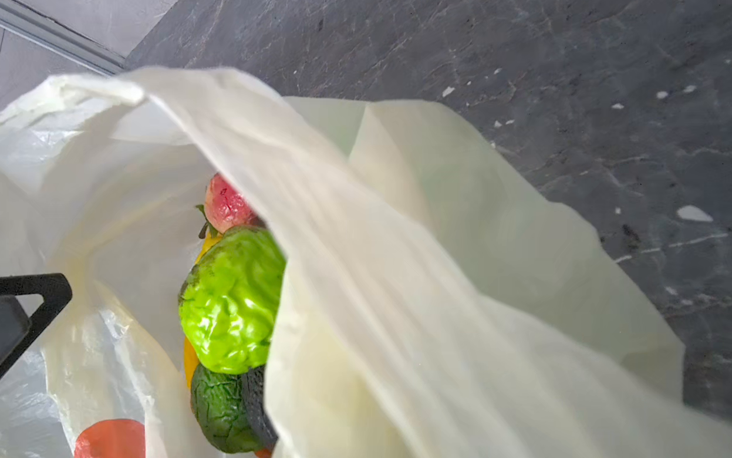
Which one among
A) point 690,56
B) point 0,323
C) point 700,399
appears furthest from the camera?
point 690,56

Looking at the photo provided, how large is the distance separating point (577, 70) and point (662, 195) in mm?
65

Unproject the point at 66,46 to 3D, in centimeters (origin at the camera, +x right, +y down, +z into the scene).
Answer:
(-53.8, -31.0, 63.5)

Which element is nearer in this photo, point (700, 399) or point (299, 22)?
point (700, 399)

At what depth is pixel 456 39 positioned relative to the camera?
0.250 meters

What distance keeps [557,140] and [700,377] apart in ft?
0.331

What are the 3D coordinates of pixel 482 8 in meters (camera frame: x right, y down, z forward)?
(0.060, -0.113, 0.244)

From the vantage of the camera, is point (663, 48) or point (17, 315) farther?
point (663, 48)

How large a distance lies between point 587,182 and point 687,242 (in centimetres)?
3.9

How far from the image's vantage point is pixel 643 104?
0.625ft

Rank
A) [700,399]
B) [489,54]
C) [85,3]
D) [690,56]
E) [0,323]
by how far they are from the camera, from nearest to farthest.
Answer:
[0,323] < [700,399] < [690,56] < [489,54] < [85,3]

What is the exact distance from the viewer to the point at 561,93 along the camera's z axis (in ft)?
0.688

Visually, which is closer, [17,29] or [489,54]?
[489,54]

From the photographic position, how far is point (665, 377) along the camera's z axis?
0.545ft

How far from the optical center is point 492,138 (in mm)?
224

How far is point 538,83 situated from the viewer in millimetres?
217

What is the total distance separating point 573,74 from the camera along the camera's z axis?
209 millimetres

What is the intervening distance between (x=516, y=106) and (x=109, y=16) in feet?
2.257

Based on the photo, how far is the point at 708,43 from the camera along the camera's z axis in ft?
0.603

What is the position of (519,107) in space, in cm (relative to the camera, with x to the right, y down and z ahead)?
(7.2, -5.5, 21.9)

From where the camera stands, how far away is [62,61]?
0.642 m

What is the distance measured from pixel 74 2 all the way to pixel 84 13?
23 mm
